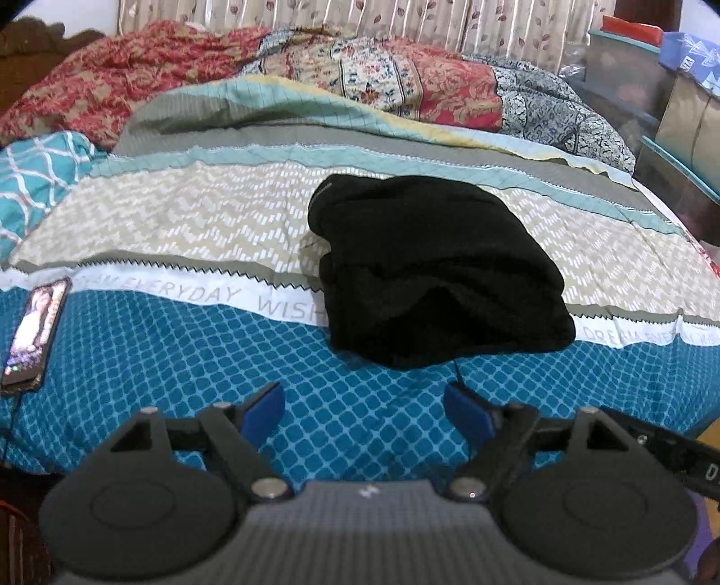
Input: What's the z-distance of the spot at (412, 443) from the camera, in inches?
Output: 8.0 inches
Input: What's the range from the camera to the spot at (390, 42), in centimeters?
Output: 78.8 centimeters
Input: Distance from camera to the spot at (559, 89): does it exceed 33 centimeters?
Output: yes
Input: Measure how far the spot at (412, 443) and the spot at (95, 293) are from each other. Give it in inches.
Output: 13.6 inches
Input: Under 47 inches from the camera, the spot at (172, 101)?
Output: yes
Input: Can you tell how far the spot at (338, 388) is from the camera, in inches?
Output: 9.2 inches
